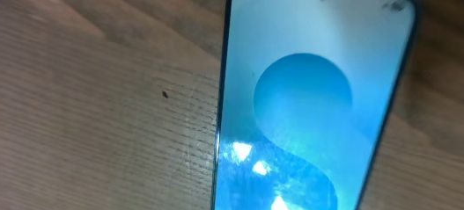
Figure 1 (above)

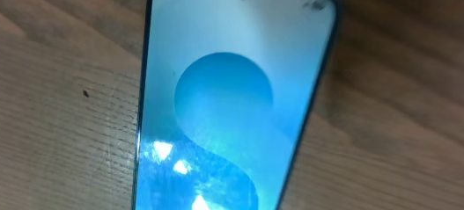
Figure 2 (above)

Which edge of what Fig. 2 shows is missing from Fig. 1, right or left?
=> right
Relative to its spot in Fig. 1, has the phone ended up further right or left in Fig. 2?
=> left
